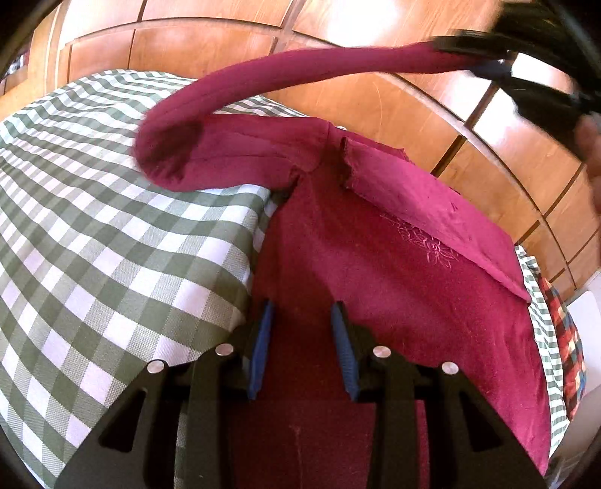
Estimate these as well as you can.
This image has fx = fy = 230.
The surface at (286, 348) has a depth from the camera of 0.103 meters.
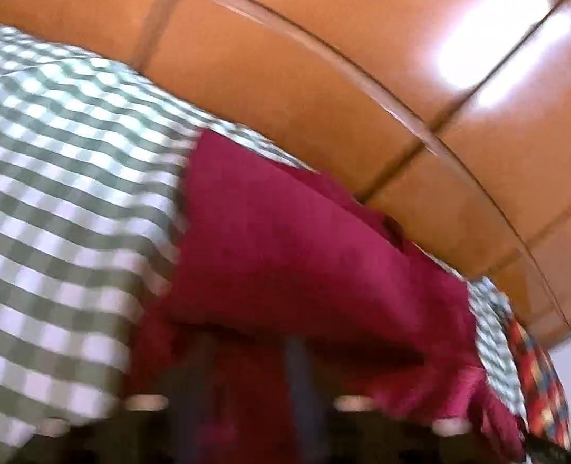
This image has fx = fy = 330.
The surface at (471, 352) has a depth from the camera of 0.357 meters.
